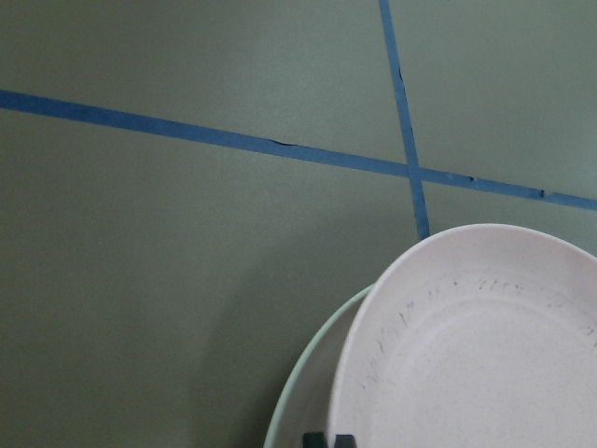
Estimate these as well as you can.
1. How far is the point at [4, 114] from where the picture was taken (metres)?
I'd say 0.198 metres.
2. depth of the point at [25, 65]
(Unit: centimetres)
The camera is 21.0 centimetres from the point at [25, 65].
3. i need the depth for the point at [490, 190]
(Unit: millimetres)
311 millimetres from the camera.
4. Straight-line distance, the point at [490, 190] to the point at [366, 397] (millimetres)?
Looks like 191 millimetres.
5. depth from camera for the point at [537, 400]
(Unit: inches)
It's 8.8 inches away.
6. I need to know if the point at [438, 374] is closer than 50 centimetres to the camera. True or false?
true
